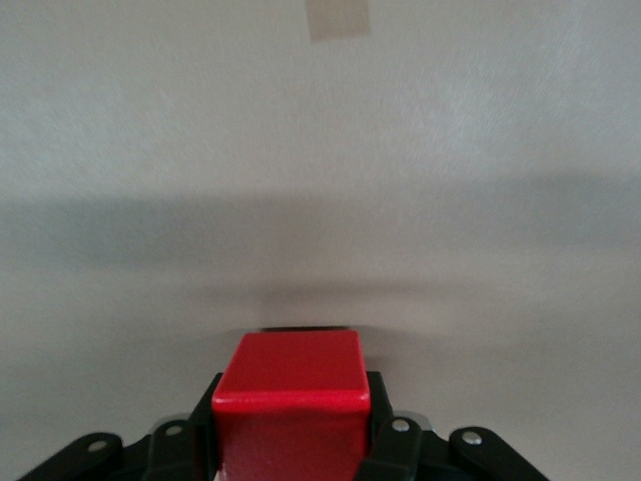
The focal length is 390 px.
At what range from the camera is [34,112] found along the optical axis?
15.5 cm

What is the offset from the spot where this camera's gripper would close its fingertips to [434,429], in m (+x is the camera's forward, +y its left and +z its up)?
(0.013, -0.061, -0.023)

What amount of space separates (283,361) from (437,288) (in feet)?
0.24

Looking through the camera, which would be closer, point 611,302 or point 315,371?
point 315,371

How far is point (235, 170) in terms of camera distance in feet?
0.52

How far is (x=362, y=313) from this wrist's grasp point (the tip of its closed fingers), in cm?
4.3

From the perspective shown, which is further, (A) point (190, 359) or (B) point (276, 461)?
(A) point (190, 359)

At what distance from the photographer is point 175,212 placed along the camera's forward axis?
161mm

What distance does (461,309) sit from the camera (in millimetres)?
168

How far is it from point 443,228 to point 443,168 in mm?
25

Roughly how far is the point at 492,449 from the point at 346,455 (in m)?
0.05

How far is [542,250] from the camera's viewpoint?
0.16 meters

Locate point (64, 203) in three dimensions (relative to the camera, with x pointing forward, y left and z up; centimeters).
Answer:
(16.1, 10.8, 1.7)

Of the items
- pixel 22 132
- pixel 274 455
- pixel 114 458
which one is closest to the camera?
pixel 114 458

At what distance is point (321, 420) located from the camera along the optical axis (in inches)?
4.77

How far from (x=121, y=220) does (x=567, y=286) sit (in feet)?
0.63

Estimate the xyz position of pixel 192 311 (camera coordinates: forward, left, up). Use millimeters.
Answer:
(169, 57, -29)

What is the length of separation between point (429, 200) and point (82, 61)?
0.15 m

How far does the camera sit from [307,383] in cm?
12.7

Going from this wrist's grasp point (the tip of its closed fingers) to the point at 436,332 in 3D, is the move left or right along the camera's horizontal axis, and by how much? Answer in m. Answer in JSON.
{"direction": "right", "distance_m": 0.060}

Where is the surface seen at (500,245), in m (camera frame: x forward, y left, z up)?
(0.163, -0.074, 0.000)

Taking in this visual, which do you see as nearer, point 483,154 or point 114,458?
point 114,458

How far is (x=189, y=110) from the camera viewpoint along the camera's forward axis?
6.07 inches

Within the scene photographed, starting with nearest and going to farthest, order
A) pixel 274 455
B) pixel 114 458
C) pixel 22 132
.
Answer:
pixel 114 458, pixel 274 455, pixel 22 132

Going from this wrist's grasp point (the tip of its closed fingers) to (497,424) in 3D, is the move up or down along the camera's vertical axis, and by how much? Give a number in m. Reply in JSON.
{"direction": "down", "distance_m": 0.020}

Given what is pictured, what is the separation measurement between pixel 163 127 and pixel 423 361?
5.82 inches

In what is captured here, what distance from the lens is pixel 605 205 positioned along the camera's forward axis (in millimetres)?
160
